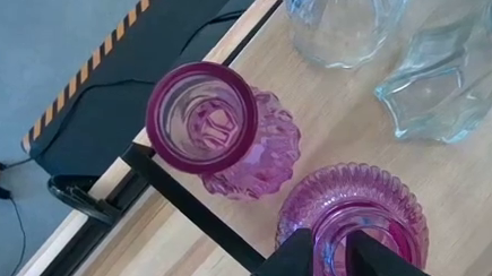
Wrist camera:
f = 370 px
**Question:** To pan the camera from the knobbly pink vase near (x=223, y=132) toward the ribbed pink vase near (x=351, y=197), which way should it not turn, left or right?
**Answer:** left

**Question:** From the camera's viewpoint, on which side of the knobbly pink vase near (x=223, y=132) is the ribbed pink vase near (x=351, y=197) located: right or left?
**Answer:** right

